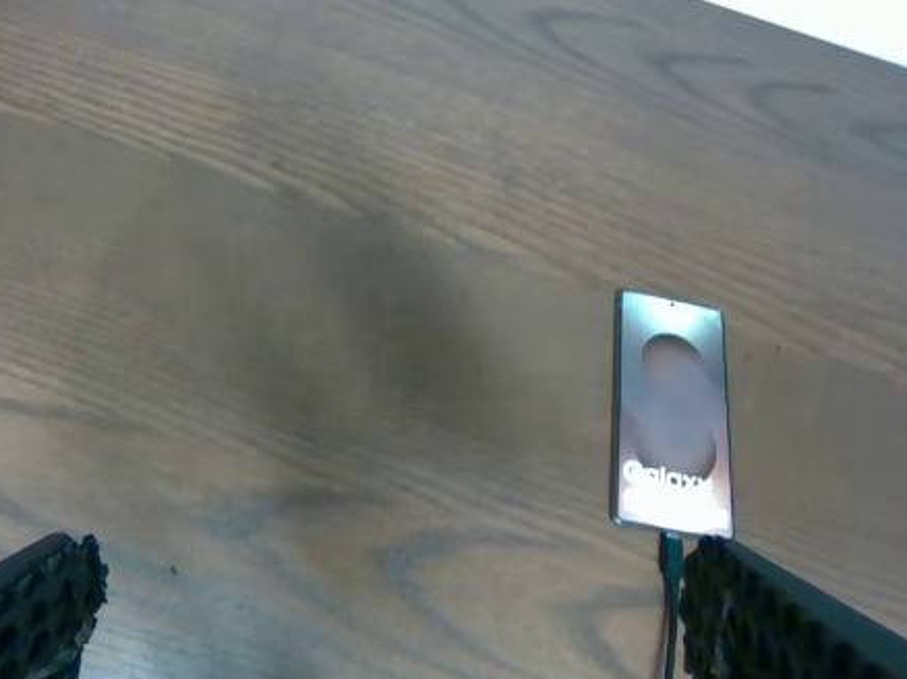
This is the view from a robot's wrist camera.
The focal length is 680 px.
### What is the forward (approach-axis) distance from the jaw tips to the phone seen at 671,479?
[A] 14 cm
[B] 27 cm
[C] 99 cm
[D] 51 cm
B

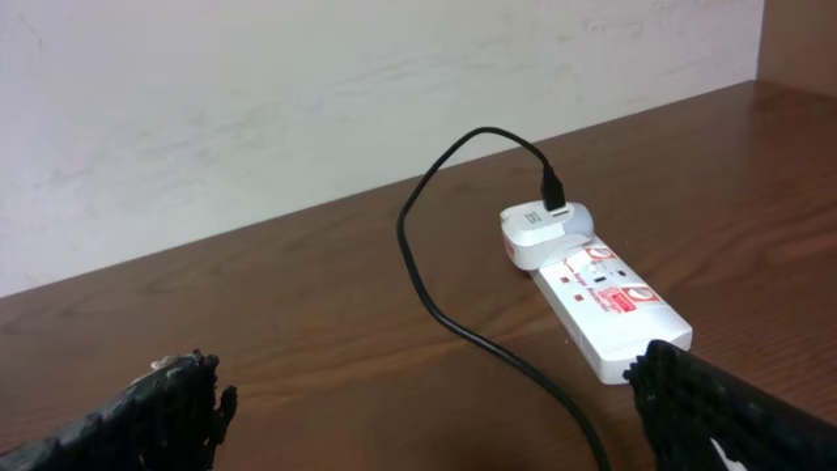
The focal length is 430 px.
### What is the forward (approach-axis) distance from the jaw tips to the white plug seen at 544,234?
[A] 23 cm
[B] 40 cm
A

